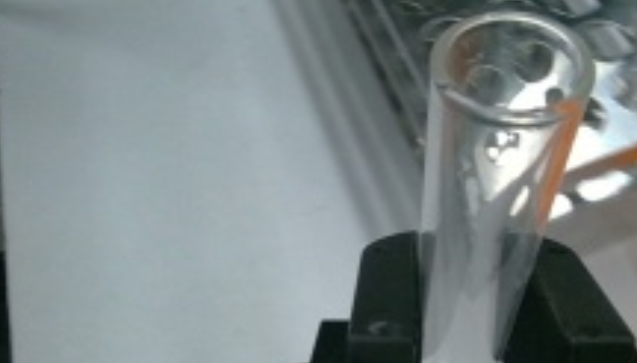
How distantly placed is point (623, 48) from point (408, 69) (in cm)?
7.5

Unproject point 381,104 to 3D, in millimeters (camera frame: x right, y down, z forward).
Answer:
(31, -36, 304)

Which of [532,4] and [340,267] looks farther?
[340,267]

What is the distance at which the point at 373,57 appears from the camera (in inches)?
12.17

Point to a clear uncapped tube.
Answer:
(496, 163)

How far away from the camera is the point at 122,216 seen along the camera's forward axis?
11.52 inches

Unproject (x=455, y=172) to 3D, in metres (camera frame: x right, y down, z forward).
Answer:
(0.015, -0.001, 0.070)

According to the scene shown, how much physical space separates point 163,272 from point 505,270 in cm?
21.5

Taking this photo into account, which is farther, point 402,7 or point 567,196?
point 402,7

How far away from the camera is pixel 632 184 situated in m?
0.210

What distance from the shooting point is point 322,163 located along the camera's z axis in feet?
0.955

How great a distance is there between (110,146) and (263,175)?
7.7 centimetres

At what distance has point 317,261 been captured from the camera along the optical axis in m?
0.265

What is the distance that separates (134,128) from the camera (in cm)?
31.9

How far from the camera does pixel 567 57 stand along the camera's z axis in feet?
0.228

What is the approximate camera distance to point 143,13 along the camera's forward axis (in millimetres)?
362

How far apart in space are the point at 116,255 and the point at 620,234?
20.8 centimetres

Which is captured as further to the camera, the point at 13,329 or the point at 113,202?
the point at 113,202
